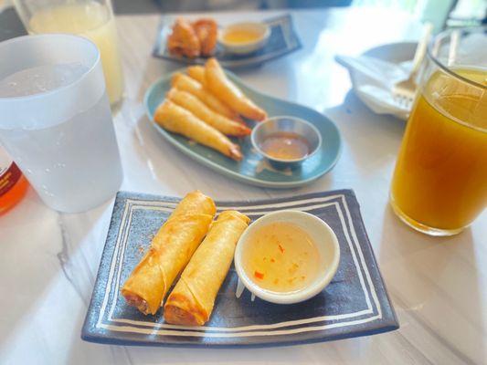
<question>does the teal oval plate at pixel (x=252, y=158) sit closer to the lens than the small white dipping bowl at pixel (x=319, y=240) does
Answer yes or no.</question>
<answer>no</answer>
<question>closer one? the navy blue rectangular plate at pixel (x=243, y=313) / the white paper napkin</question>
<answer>the navy blue rectangular plate</answer>
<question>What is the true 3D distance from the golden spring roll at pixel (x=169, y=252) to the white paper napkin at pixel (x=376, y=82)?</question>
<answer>33.5cm</answer>
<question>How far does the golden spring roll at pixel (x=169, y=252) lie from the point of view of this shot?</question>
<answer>43.3cm</answer>
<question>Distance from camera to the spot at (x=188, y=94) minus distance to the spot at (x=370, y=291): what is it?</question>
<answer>19.8cm</answer>
